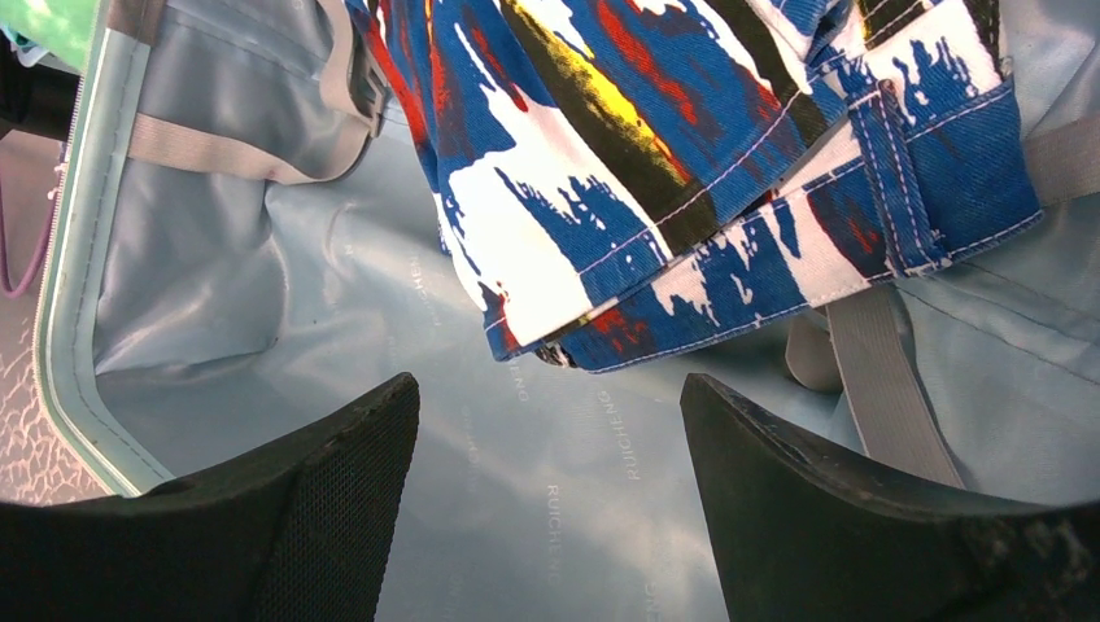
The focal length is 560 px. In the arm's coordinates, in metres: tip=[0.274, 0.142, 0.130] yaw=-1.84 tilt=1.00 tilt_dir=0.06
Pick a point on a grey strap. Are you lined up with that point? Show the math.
Grey strap: pixel (895, 421)
Spot straight below the gripper: (660, 370)
Offset right in the image ≈ 0.085 m
Offset up in the image ≈ -0.014 m
Image right, in the arm's axes = (cos(yaw), sin(yaw)) = (cos(-1.84), sin(-1.84)) = (-0.266, -0.964)
Image up, in the arm's axes = (-sin(yaw), cos(yaw)) = (0.964, -0.266)
Move = offset right × image right + offset up × image up = 0.085 × (-0.266, -0.964) + (-0.014) × (0.964, -0.266) = (-0.036, -0.078) m
Goal = tip + move = (0.274, 0.142) + (-0.036, -0.078) = (0.238, 0.064) m
Distance to move = √((-0.036)² + (-0.078)²) = 0.086 m
Lined up (within 0.02 m)? 0.086 ≥ 0.02, so no
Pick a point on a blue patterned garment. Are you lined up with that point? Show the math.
Blue patterned garment: pixel (716, 161)
Spot straight below the gripper: (660, 370)
Offset right in the image ≈ 0.033 m
Offset up in the image ≈ 0.073 m
Image right, in the arm's axes = (cos(yaw), sin(yaw)) = (cos(-1.84), sin(-1.84)) = (-0.266, -0.964)
Image up, in the arm's axes = (-sin(yaw), cos(yaw)) = (0.964, -0.266)
Move = offset right × image right + offset up × image up = 0.033 × (-0.266, -0.964) + 0.073 × (0.964, -0.266) = (0.062, -0.051) m
Goal = tip + move = (0.274, 0.142) + (0.062, -0.051) = (0.336, 0.091) m
Distance to move = √(0.062² + (-0.051)²) = 0.080 m
Lined up (within 0.02 m)? 0.080 ≥ 0.02, so no
